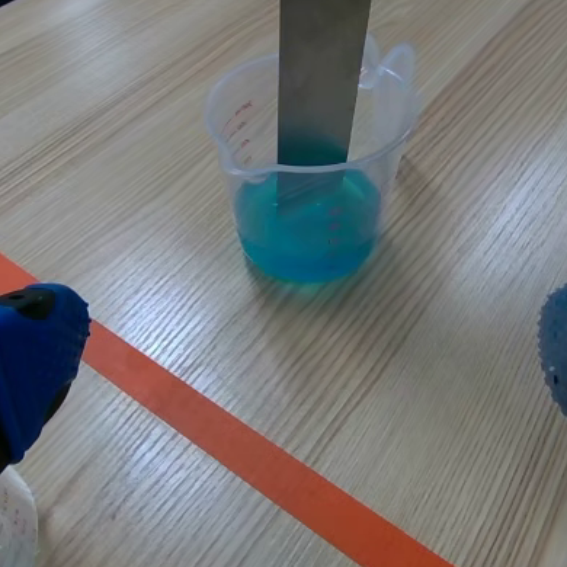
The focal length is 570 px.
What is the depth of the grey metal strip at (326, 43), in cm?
22.1
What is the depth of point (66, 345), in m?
0.10
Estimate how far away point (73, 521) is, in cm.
22.2
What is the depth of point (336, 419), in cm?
24.1
